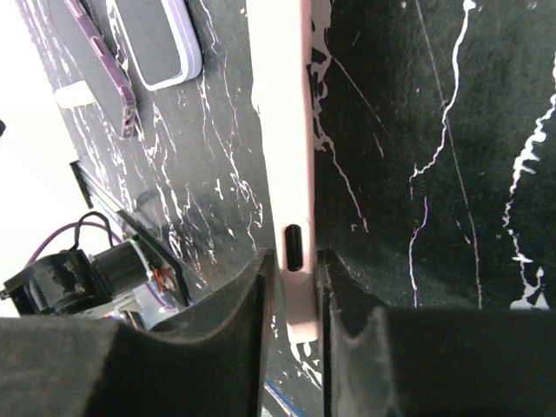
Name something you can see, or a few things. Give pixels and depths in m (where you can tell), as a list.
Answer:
- lavender-rimmed slab [155,39]: 0.227 m
- purple cable [51,236]

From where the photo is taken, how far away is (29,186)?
69.5 centimetres

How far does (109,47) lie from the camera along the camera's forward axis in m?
0.33

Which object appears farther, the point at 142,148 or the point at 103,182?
the point at 103,182

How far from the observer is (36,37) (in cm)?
54.8

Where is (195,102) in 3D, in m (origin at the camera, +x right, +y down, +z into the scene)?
(-0.052, -0.067, 0.245)

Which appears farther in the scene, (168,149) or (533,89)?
(168,149)

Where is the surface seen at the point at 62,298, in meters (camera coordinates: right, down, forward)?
(-0.234, 0.099, 0.434)

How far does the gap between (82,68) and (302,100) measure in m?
0.35

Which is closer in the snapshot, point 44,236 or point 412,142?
point 412,142

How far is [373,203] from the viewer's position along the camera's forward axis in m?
0.15

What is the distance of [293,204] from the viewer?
0.13 metres

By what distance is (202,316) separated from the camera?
0.269 feet

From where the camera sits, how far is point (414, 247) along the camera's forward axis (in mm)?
144

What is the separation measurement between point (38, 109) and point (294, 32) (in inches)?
27.04

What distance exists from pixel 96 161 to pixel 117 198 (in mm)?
65

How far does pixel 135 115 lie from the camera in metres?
0.35

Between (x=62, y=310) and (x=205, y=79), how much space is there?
1.128 feet
